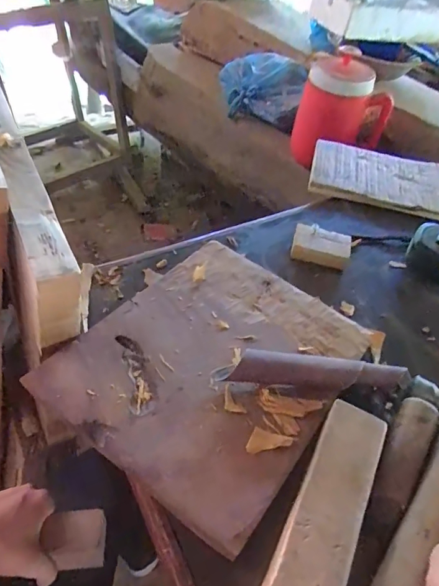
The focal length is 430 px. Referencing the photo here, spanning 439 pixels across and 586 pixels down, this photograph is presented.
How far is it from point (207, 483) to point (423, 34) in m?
1.096

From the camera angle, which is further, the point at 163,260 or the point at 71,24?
the point at 71,24

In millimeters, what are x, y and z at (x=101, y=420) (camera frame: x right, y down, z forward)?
(-101, 109, 367)

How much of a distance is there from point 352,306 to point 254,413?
0.642 feet

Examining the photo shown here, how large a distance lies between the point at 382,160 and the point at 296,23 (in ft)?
2.575

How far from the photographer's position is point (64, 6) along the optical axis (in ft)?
4.631

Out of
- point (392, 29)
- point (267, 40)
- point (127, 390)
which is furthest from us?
point (267, 40)

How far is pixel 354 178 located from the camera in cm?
65.6

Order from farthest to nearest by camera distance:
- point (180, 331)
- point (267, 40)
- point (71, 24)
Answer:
point (71, 24) > point (267, 40) > point (180, 331)

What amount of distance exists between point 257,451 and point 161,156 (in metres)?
1.607

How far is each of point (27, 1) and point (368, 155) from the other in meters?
1.391

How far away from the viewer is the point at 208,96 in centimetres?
120.5

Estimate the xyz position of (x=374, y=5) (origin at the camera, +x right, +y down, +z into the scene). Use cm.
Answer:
(33.1, -61.5, 91.5)

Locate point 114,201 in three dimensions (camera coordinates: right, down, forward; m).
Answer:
(-0.410, -0.358, 1.671)

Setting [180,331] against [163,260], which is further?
[163,260]

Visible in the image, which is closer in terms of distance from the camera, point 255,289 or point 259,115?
point 255,289

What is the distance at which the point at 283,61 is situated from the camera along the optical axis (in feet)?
3.581

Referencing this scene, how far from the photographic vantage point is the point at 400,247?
1.898ft

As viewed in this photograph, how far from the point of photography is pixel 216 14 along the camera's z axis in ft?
4.070

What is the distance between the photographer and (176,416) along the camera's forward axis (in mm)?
373

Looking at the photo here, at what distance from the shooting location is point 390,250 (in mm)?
572

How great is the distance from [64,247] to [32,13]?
1.500m

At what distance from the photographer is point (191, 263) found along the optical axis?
19.44 inches
